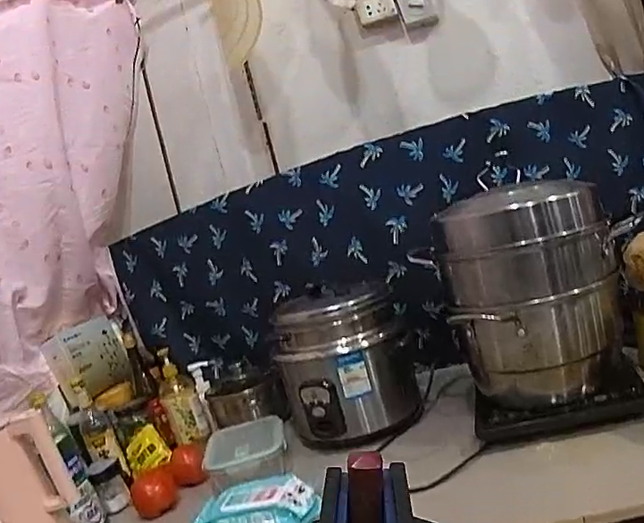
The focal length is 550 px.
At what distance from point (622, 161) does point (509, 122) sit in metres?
0.246

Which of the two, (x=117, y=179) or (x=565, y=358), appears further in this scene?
(x=117, y=179)

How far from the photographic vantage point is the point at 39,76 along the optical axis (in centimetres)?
110.6

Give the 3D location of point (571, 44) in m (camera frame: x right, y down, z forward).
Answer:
(0.550, -0.518, 1.110)

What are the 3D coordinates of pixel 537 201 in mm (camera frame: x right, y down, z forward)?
(293, -90, 723)

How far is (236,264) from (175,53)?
595 mm

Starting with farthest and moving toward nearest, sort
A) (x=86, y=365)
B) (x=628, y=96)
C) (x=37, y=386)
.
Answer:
(x=86, y=365) > (x=37, y=386) > (x=628, y=96)

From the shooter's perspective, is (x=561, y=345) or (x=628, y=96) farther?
(x=628, y=96)

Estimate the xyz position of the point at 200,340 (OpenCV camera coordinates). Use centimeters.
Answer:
(-30.4, 19.1, 135.0)

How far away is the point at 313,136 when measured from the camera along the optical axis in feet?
4.228

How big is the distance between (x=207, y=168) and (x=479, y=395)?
2.849 ft

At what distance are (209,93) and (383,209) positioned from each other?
55.8 centimetres

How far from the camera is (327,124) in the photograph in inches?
50.22

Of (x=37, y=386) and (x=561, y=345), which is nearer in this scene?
(x=561, y=345)

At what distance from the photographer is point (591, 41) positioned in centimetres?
109.5

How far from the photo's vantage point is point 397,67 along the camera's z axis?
3.996 feet

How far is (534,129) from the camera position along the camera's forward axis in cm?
104.5

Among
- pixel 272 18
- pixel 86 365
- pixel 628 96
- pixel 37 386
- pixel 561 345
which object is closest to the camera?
pixel 561 345

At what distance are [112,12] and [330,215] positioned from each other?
800 mm

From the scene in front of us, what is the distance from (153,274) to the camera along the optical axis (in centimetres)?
133.8

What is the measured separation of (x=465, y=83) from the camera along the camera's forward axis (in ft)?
3.881

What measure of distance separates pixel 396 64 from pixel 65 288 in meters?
0.913

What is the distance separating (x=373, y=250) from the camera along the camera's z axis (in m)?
1.170
